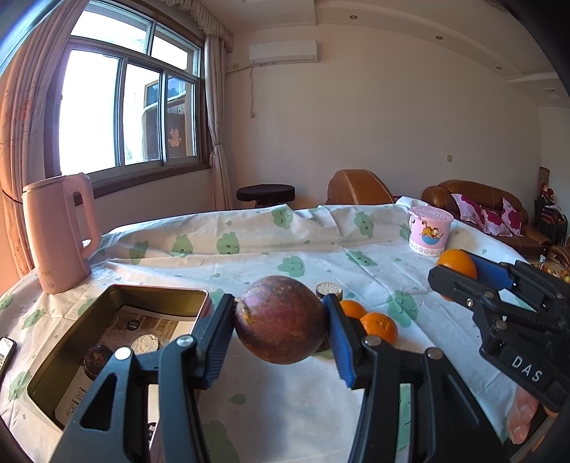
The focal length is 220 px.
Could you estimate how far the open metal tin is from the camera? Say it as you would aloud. Twenty-two centimetres
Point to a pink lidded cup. x=429, y=229
